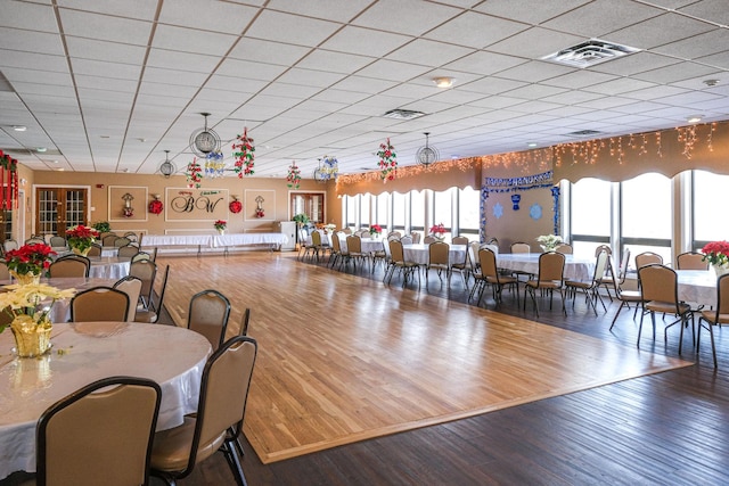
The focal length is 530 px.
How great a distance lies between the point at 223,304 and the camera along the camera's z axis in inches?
142

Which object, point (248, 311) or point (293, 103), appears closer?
point (248, 311)

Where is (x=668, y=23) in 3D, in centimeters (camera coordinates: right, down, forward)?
(218, -158, 381)

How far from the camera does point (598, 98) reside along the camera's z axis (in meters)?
6.25

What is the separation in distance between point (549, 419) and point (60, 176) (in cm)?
1791

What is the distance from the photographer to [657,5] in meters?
3.49

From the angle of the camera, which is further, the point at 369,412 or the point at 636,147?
the point at 636,147

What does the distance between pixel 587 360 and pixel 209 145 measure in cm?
525

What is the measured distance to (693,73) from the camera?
5102 millimetres

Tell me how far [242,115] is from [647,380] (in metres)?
5.88

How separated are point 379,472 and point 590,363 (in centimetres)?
294

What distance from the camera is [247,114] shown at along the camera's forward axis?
24.3 feet

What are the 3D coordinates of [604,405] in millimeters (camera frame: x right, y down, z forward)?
(1798, 1222, 3984)

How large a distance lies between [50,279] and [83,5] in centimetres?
343

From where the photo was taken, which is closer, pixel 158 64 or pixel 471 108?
pixel 158 64

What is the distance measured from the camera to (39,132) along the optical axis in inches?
353

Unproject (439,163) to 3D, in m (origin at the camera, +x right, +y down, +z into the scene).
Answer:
(1.97, -2.10, 14.02)

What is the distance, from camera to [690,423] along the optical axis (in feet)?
12.0

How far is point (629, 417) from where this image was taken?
12.4 feet

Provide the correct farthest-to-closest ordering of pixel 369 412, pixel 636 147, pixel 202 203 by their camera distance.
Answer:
pixel 202 203 > pixel 636 147 > pixel 369 412

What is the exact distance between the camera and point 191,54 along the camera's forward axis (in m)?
4.61

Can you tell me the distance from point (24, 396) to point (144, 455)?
566mm

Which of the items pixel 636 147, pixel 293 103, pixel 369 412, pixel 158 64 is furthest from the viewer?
pixel 636 147
